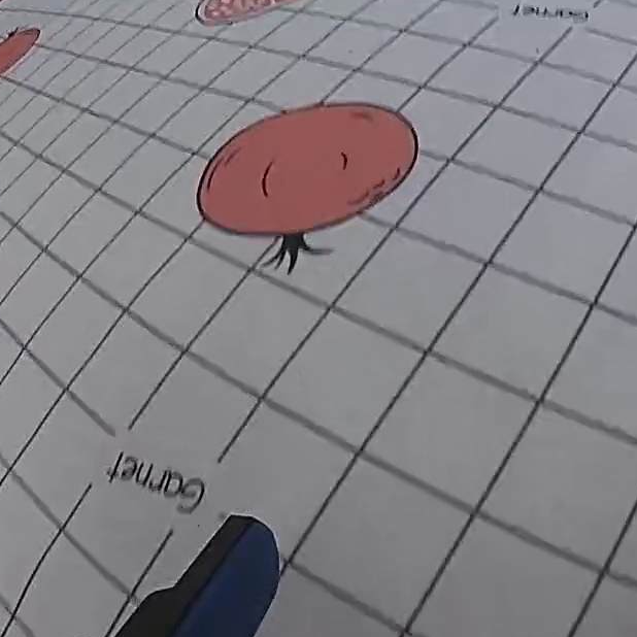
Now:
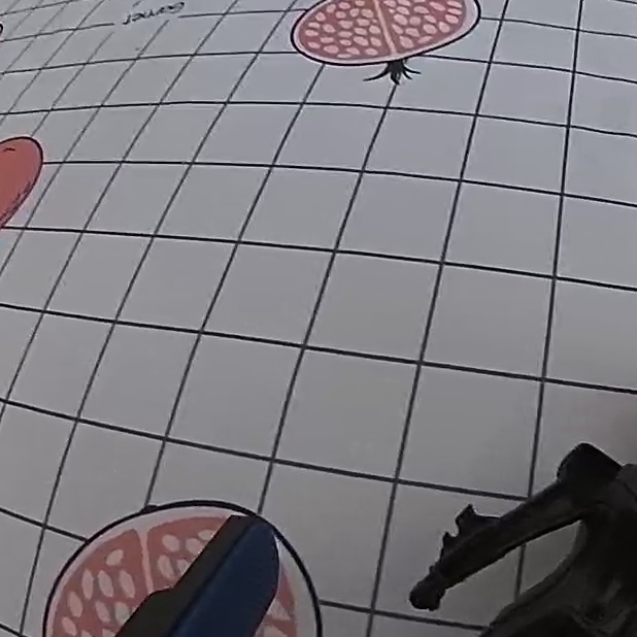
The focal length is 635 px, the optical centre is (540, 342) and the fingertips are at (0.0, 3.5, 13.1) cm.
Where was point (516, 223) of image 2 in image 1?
out of view
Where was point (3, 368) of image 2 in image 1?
[357, 406]
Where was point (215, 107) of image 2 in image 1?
out of view
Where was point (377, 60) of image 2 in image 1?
out of view
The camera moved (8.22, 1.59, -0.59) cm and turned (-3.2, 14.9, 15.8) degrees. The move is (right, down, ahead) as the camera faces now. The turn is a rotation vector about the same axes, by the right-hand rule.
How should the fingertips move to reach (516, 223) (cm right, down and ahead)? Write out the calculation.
Same point in image 1: out of view, so can't triangulate
Depth by eye ≈ 17.1 cm
Right of the camera = (x − centre x) × depth ÷ focal length = (516 − 540) × 17.1 ÷ 635 = -0.6 cm
Down from the camera = (y − centre y) × depth ÷ focal length = (223 − 342) × 17.1 ÷ 635 = -3.2 cm
Offset = (right, down, depth) − fingertips = (-0.6, -3.2, 17.1) − (0.0, 3.5, 13.1) = (-0.6, -6.7, 4.0) cm
Between the fingers? no
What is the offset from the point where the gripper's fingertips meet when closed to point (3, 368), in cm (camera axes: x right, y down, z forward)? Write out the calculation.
Same point in image 1: (357, 406)
Lens distortion: too large to triangulate
Depth by eye ≈ 13.3 cm
Right of the camera ≈ -15.4 cm
Down from the camera ≈ 0.7 cm
Offset = (right, down, depth) − fingertips = (-15.4, 0.7, 13.3) − (0.0, 3.5, 13.1) = (-15.4, -2.8, 0.2) cm
Between the fingers? no
